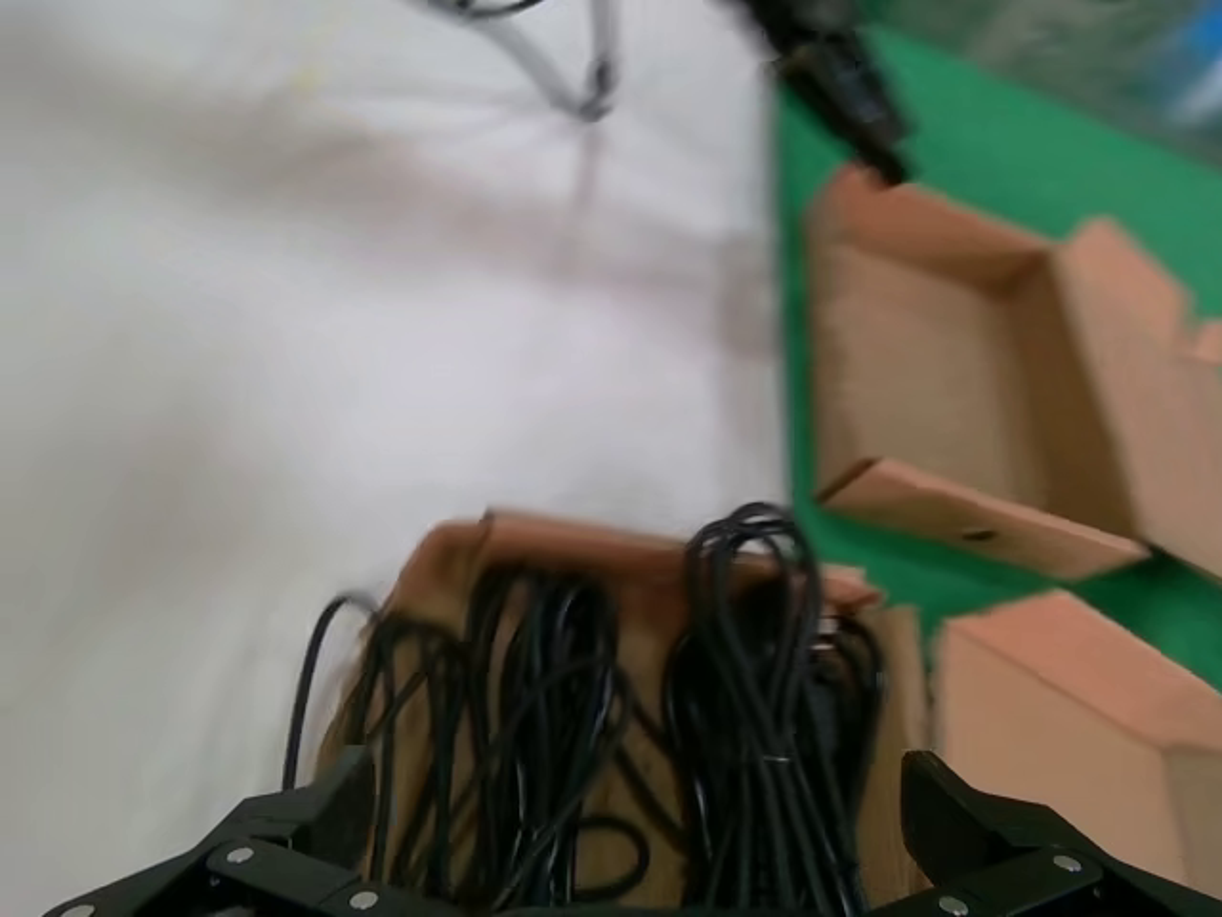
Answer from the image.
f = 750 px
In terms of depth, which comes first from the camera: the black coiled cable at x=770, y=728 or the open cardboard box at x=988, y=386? the black coiled cable
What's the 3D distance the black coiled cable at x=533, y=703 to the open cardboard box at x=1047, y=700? 25.9 cm
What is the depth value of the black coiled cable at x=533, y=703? 29.6 cm
